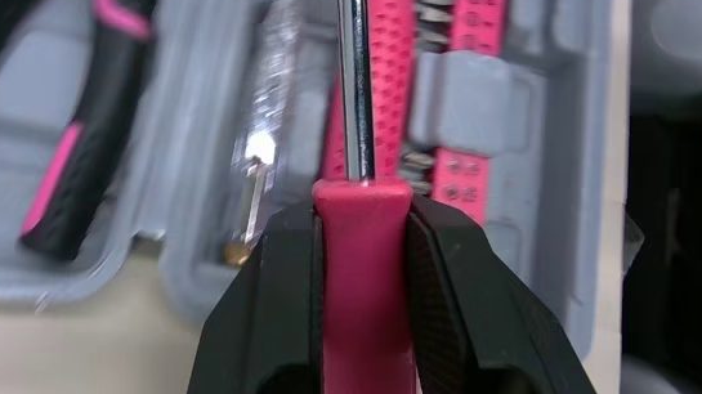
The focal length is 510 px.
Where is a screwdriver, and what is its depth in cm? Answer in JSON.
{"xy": [264, 128], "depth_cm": 13.8}
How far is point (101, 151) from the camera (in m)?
0.123
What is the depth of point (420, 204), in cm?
8.8
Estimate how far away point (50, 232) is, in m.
0.118
